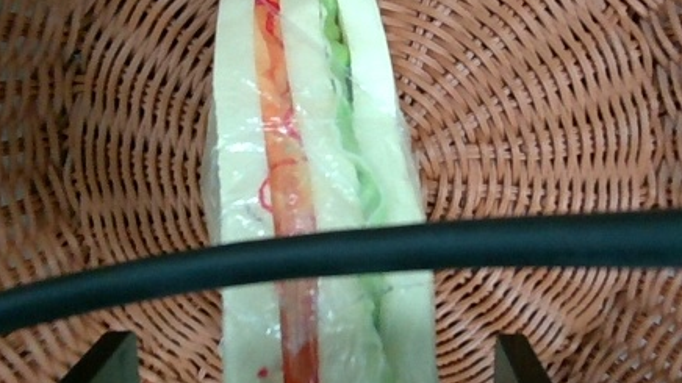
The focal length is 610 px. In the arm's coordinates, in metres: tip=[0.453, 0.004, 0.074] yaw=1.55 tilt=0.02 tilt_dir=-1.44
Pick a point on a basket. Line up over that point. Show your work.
Basket: at (612, 78)
Where the gripper would land: (320, 342)
Error right in the picture ≈ 0.098 m
Error up in the picture ≈ 0.066 m
Picture right, in the arm's axes = (cos(yaw), sin(yaw)) = (cos(1.55), sin(1.55)) = (0.021, 1.000)
Picture up, in the arm's axes = (-sin(yaw), cos(yaw)) = (-1.000, 0.021)
Move = error right × picture right + error up × picture up = 0.098 × (0.021, 1.000) + 0.066 × (-1.000, 0.021) = (-0.064, 0.099) m
Goal = tip + move = (0.453, 0.004) + (-0.064, 0.099) = (0.389, 0.103) m
Length of the move = √((-0.064)² + 0.099²) = 0.118 m
Lined up before moving (within 0.02 m)? 0.118 ≥ 0.02, so no
